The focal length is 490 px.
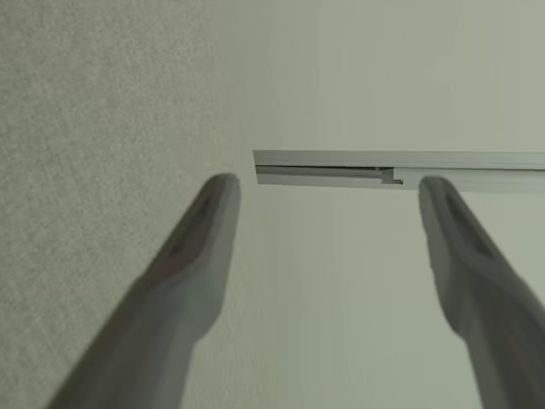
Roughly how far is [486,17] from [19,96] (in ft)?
2.003

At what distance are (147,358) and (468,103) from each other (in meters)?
0.694

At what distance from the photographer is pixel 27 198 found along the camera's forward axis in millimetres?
177

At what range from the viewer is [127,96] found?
0.747 feet

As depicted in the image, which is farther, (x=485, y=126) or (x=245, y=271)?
(x=485, y=126)

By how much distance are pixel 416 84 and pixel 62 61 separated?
1.900 ft

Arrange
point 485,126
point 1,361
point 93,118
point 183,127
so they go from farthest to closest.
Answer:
point 485,126
point 183,127
point 93,118
point 1,361

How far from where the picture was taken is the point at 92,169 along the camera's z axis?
0.208 metres

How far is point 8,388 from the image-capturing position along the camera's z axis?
0.583 feet

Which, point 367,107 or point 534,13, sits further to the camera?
point 367,107

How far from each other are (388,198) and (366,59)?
235 mm

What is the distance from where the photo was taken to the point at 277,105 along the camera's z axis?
0.742 metres

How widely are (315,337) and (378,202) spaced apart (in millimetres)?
334

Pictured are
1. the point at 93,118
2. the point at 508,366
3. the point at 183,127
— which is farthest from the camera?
the point at 183,127

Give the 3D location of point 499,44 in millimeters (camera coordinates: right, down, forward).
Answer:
(312, -220, 618)

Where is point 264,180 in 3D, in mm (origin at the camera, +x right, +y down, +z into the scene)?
(-12, -42, 824)

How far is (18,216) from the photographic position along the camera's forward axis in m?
0.175

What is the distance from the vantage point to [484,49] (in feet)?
2.056

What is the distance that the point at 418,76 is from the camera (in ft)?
2.195

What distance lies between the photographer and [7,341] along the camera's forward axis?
0.575ft

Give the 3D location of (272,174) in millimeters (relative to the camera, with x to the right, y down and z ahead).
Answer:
(2, -52, 824)

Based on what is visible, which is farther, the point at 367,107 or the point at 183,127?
the point at 367,107

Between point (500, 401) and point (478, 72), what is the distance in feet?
2.199
